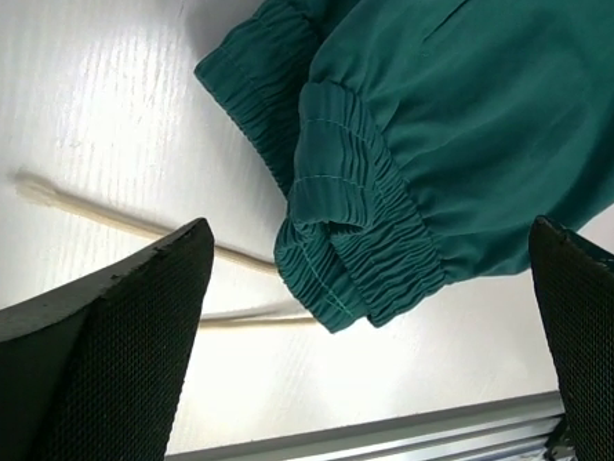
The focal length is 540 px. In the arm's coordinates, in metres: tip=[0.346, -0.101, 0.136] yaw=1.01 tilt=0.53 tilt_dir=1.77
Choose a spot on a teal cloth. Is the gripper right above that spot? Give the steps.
Teal cloth: at (534, 11)
Spot straight below the gripper: (276, 97)
Gap right in the image ≈ 0.130 m
Gap up in the image ≈ 0.024 m
Image right, in the arm's axes = (cos(yaw), sin(yaw)) = (cos(1.01), sin(1.01)) = (0.532, 0.847)
Image up, in the arm's axes = (-sin(yaw), cos(yaw)) = (-0.847, 0.532)
Move = gap right · image right + gap up · image up = 0.130 · (0.532, 0.847) + 0.024 · (-0.847, 0.532) = (0.049, 0.123) m
Goal = tip + move = (0.346, -0.101) + (0.049, 0.123) = (0.395, 0.022) m
Distance to move = √(0.049² + 0.123²) = 0.132 m
Lined up (within 0.02 m)? 0.132 ≥ 0.02, so no
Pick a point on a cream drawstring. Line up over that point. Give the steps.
Cream drawstring: at (32, 188)
Spot straight below the gripper: (276, 97)
Gap right in the image ≈ -0.105 m
Gap up in the image ≈ -0.033 m
Image right, in the arm's axes = (cos(yaw), sin(yaw)) = (cos(1.01), sin(1.01)) = (0.532, 0.847)
Image up, in the arm's axes = (-sin(yaw), cos(yaw)) = (-0.847, 0.532)
Move = gap right · image right + gap up · image up = -0.105 · (0.532, 0.847) + (-0.033) · (-0.847, 0.532) = (-0.028, -0.106) m
Goal = tip + move = (0.346, -0.101) + (-0.028, -0.106) = (0.318, -0.207) m
Distance to move = √((-0.028)² + (-0.106)²) = 0.110 m
Already lined up (within 0.02 m)? 0.110 ≥ 0.02, so no
